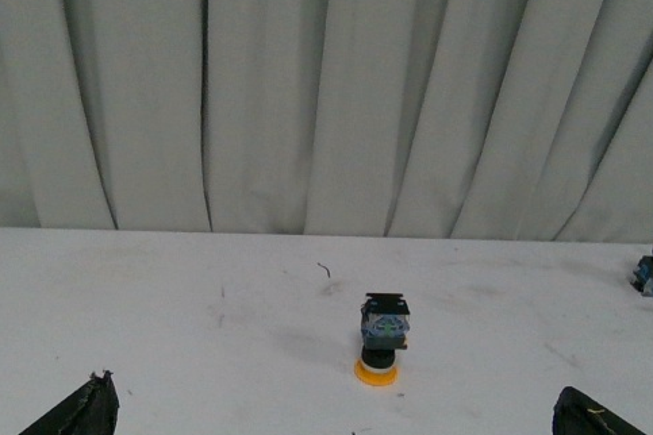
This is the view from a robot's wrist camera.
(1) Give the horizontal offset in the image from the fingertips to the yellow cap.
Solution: Right by 7.4 cm.
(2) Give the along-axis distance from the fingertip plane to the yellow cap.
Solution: Around 28.2 cm.
